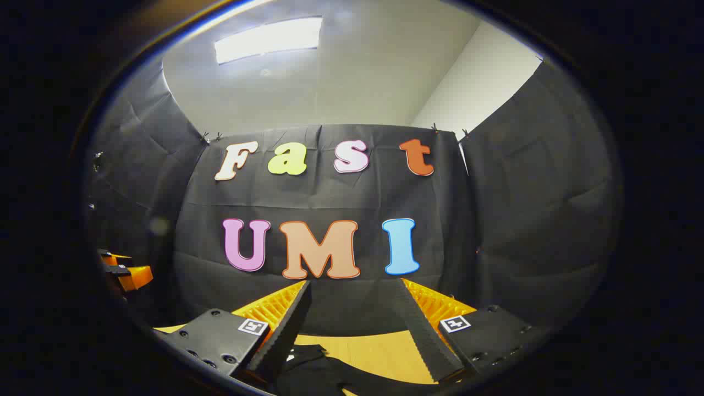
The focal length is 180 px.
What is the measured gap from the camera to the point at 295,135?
0.942m

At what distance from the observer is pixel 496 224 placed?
2.331ft

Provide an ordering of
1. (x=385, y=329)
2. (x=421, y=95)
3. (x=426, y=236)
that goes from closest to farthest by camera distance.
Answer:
(x=385, y=329) → (x=426, y=236) → (x=421, y=95)

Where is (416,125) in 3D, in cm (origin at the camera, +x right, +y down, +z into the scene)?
(79.9, -119.7, 179.7)

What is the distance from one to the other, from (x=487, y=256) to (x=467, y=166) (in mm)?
616

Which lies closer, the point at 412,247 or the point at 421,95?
the point at 412,247

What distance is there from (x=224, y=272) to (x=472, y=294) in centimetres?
130.1

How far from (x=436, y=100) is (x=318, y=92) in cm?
120.5

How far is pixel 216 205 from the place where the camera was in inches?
30.45

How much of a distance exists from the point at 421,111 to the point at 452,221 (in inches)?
65.95

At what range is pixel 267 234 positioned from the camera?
0.776 m

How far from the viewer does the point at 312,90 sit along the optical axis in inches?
51.71

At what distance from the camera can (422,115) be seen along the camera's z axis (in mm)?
1662

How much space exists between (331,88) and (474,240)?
1820mm

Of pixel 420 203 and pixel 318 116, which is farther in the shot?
pixel 318 116

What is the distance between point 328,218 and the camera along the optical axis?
816mm

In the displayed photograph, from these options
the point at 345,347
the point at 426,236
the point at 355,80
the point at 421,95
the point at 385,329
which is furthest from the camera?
the point at 421,95

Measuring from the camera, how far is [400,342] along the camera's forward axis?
21.36 inches

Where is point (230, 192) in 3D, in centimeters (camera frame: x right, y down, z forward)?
(-62.3, -13.5, 80.5)

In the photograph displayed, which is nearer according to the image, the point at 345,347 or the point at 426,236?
the point at 345,347

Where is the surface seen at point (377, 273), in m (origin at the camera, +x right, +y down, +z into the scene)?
(0.123, 0.284, 0.746)

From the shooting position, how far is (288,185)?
860 millimetres

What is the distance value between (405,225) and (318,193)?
0.445m
